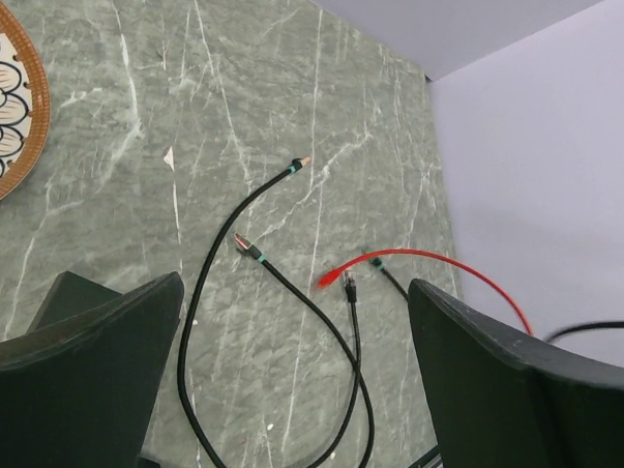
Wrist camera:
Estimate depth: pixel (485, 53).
80.4 centimeters
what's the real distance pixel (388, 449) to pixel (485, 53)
74.3 centimeters
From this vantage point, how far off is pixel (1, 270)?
28.6 centimeters
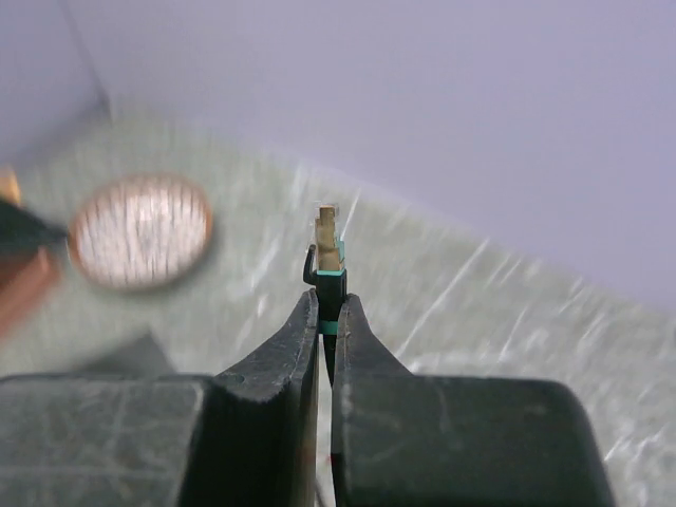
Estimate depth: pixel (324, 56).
60.2 centimeters
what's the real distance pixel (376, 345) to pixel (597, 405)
61.1 centimeters
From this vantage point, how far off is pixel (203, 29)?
65.7 centimeters
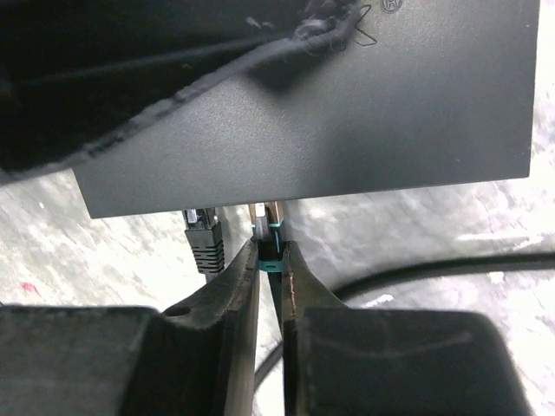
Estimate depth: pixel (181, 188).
12.5 centimeters
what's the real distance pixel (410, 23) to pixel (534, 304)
12.2 centimeters
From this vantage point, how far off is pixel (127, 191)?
13.1 centimeters
